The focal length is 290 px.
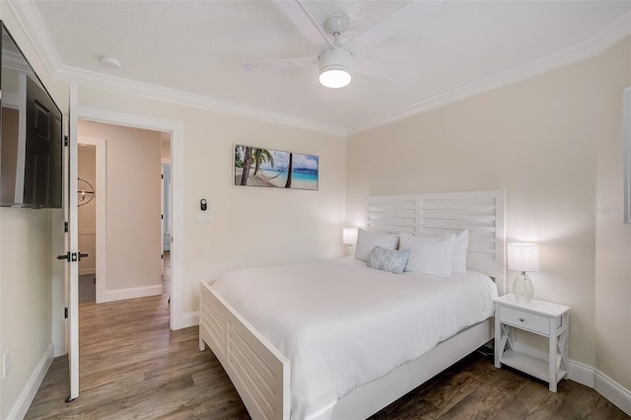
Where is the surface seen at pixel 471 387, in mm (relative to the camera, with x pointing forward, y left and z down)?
(2148, -1171, 1334)

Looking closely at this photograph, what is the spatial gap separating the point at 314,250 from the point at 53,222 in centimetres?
291

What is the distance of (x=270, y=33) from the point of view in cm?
206

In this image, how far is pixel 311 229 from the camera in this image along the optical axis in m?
4.21

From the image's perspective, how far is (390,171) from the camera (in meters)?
3.84

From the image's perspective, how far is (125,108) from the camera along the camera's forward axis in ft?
9.43

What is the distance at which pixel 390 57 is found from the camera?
238 centimetres

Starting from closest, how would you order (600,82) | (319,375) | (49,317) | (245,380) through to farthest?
(319,375) → (245,380) → (600,82) → (49,317)

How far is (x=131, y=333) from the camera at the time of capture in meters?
3.01

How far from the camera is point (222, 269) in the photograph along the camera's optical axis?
3.46m

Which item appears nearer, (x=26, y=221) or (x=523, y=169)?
(x=26, y=221)

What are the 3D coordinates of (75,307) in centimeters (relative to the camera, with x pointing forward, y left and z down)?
(195, 163, 66)

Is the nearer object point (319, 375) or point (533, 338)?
point (319, 375)

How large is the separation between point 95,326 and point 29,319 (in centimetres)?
135

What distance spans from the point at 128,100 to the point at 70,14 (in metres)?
1.06

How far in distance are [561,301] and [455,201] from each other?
4.01 ft

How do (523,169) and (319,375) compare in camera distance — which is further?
(523,169)

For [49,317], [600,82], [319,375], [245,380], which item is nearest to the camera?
[319,375]

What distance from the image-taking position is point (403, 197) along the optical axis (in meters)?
3.58

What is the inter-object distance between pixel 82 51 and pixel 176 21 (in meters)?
1.02

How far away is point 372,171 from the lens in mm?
4117

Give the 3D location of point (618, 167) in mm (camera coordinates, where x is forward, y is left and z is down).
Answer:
(2025, -2142, -303)

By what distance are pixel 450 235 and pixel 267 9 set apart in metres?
2.46
